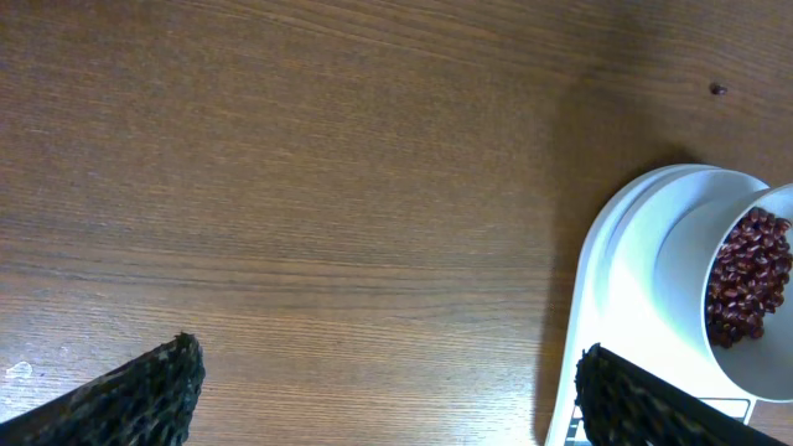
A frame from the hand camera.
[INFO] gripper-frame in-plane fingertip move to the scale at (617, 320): Right 0.140m / down 0.093m.
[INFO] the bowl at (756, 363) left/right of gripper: Right.
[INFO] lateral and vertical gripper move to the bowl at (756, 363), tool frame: Right 0.221m / down 0.112m.
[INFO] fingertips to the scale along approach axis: 0.130m.
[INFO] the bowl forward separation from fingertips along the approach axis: 0.112m.
